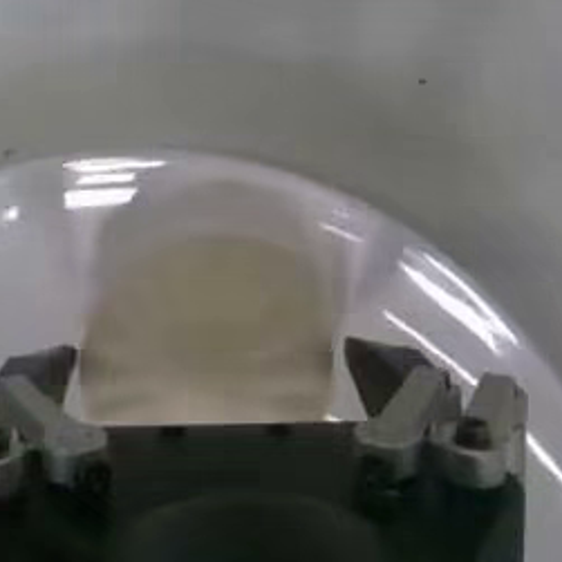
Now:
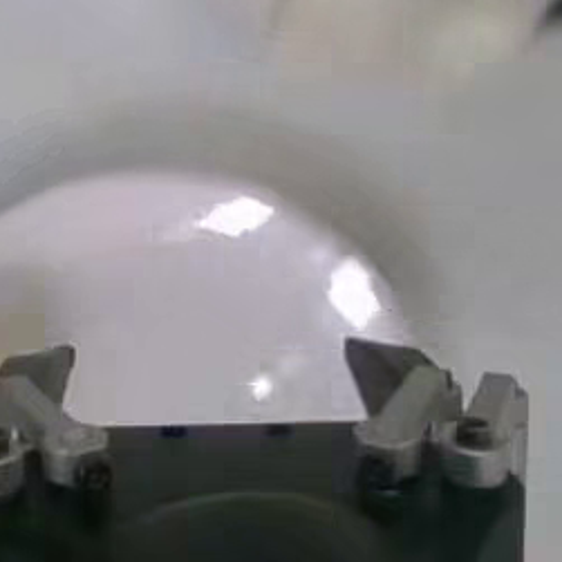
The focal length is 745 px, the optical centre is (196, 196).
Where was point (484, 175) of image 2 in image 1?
out of view
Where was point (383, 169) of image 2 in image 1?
[418, 73]
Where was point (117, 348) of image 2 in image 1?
hidden
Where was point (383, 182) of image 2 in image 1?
[423, 93]
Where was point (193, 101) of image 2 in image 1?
[101, 33]
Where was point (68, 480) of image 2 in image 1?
on the gripper
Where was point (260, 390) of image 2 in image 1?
hidden
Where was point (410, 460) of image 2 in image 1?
on the gripper
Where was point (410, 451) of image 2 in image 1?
on the gripper
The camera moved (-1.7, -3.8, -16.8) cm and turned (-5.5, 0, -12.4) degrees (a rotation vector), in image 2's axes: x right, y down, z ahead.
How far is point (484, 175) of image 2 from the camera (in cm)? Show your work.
Same point in image 1: out of view, so can't triangulate
Depth by eye ≈ 45.1 cm
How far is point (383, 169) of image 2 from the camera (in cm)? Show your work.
Same point in image 1: (418, 73)
Lens distortion: small
With the camera's turn undone = (418, 73) rotated by (5.5, 0, 12.4) degrees = (451, 51)
Disparity in y = 51 - 169 = -118 px
Pixels from centre = 51 - 196 = -145 px
Depth = (focal length * move down - pixels from centre * move ahead) / disparity = (745 * (-3.8) - (-145) * (-16.8)) / (-118) = (-2831 - 2436) / (-118) = -5267 / (-118) = 44.6 cm
